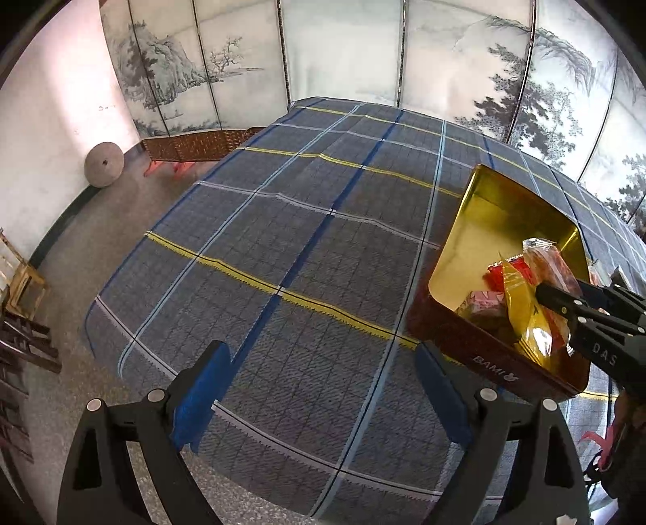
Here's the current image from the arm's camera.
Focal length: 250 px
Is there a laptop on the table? No, there is no laptop on the table.
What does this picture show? A wide-angle view shows black gripper parts around a table covered in dark plaid cloth, with an open gold-lined box of wrapped items on it and painted panels behind.
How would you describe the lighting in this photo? Bright and mostly even
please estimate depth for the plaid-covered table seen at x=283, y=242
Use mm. 242
